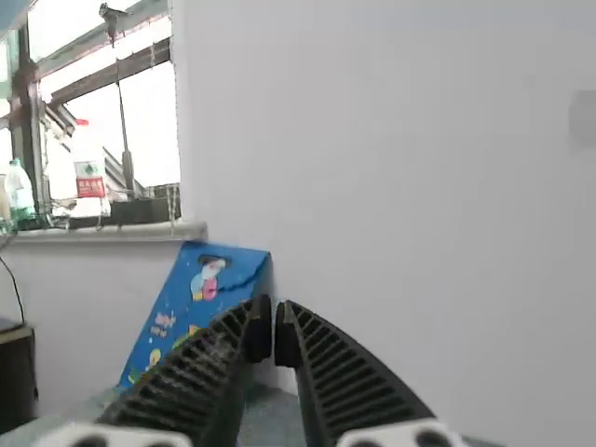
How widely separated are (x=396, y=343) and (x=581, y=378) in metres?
0.20

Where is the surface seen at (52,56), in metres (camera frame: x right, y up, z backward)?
(-0.803, 0.528, -1.324)

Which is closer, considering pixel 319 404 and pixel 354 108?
pixel 319 404

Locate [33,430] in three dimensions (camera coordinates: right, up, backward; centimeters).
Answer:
(-38.2, -28.9, -58.2)

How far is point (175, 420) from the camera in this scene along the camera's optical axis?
0.264 ft

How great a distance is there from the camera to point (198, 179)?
72.4 cm

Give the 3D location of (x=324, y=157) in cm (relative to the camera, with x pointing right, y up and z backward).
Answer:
(2.4, 9.0, -57.4)

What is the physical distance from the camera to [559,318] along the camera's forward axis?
1.377 ft

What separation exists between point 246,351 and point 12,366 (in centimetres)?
144.6

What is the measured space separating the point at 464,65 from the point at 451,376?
1.155ft

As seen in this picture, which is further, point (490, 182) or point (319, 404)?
point (490, 182)

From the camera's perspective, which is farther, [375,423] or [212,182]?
[212,182]

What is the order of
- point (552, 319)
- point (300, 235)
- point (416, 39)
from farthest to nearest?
point (300, 235), point (416, 39), point (552, 319)

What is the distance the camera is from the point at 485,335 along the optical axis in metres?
0.46

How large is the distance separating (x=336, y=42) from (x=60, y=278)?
0.90 meters

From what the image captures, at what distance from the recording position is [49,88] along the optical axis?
136.5 centimetres

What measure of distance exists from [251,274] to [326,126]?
0.24 metres

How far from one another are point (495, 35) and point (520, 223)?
0.647 feet

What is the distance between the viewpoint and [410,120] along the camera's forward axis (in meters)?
0.50

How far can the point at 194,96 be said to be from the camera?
2.376 ft

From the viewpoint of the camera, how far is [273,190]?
2.061 feet

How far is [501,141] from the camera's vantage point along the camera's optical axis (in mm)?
443

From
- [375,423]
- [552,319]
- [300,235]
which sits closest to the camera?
[375,423]
